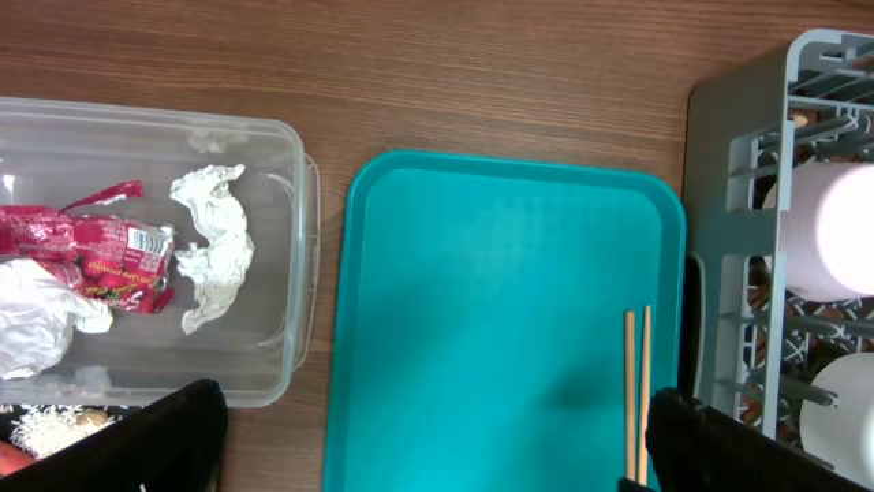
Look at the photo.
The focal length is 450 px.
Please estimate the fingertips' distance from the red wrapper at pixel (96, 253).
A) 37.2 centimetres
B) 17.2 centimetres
A
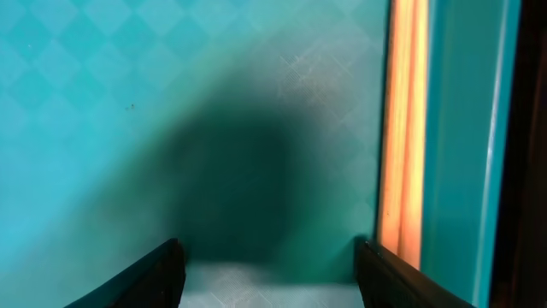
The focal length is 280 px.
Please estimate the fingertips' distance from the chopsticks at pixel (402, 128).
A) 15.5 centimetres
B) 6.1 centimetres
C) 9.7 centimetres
B
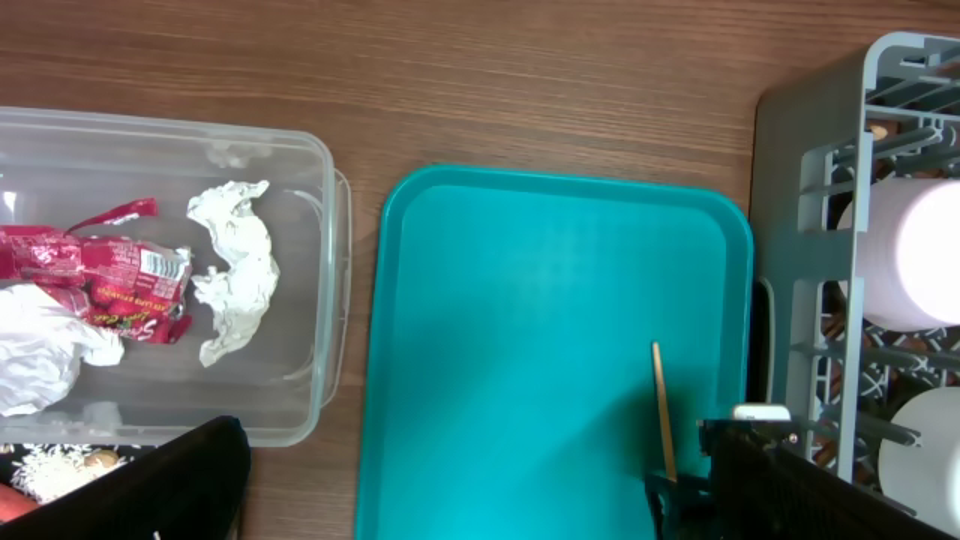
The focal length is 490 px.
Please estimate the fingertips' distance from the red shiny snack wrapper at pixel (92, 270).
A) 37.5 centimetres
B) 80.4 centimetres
A
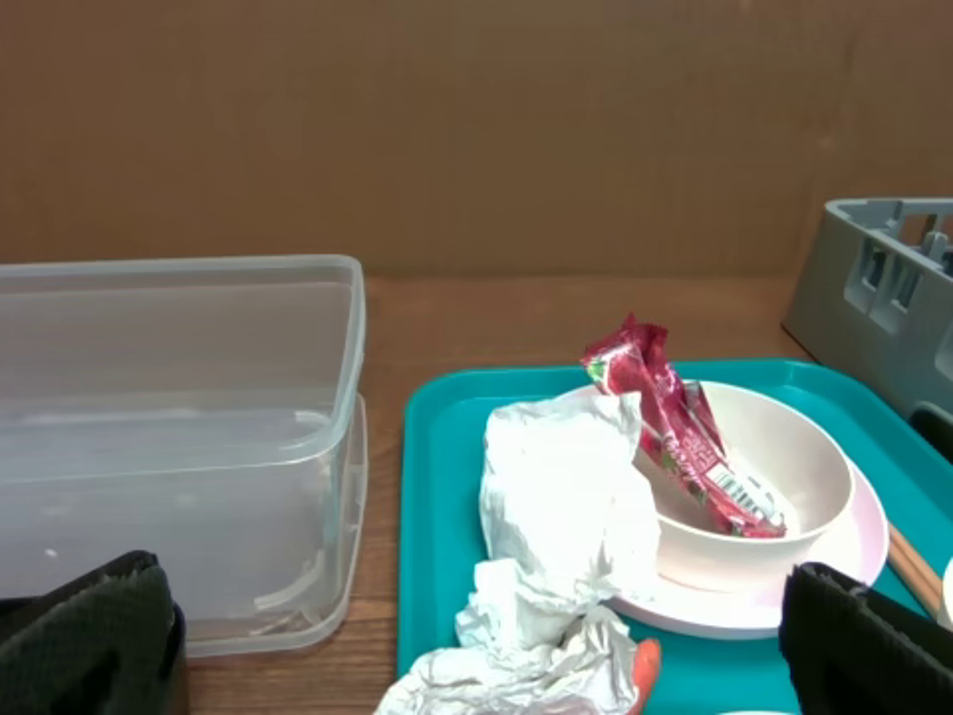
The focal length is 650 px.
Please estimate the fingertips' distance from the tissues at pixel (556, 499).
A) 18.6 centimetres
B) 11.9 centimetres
A
